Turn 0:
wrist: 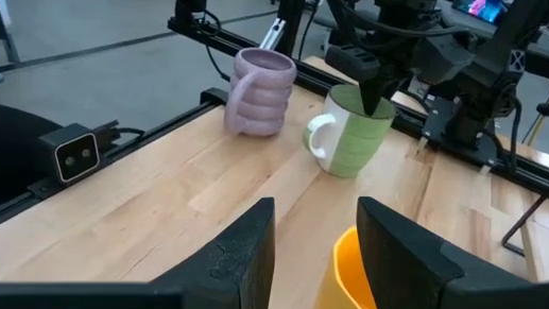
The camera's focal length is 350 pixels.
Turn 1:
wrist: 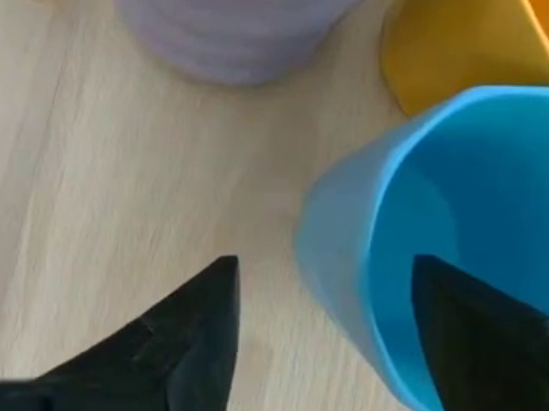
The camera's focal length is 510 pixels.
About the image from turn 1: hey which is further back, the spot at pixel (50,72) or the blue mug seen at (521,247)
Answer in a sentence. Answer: Comparing the spot at pixel (50,72) with the blue mug seen at (521,247), the object at greater depth is the spot at pixel (50,72).
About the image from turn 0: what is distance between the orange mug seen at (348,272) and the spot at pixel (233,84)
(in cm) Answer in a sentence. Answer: Measured in 3D, the distance from the orange mug seen at (348,272) to the spot at pixel (233,84) is 29.0 cm.
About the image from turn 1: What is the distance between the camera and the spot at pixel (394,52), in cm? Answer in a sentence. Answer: The spot at pixel (394,52) sits 20.8 cm from the camera.
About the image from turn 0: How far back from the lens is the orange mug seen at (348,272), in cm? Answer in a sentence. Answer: The distance from the camera to the orange mug seen at (348,272) is 28.4 cm.
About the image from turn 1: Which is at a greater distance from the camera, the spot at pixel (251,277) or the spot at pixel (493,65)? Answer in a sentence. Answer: Given the spot at pixel (251,277) and the spot at pixel (493,65), the farther one from the lens is the spot at pixel (251,277).
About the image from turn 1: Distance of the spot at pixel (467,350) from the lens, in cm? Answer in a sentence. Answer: The camera is separated from the spot at pixel (467,350) by 8.1 cm.
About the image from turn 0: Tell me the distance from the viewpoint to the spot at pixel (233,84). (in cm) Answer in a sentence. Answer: By my estimate, the spot at pixel (233,84) is 46.6 cm from the camera.
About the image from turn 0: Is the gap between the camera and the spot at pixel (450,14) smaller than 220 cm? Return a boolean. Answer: true
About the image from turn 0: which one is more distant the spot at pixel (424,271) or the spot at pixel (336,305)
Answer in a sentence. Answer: Between the spot at pixel (424,271) and the spot at pixel (336,305), the greater distance from the camera belongs to the spot at pixel (336,305).
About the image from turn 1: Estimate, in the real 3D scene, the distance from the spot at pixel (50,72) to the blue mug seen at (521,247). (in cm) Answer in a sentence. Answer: Between the spot at pixel (50,72) and the blue mug seen at (521,247), the distance is 21.8 cm.
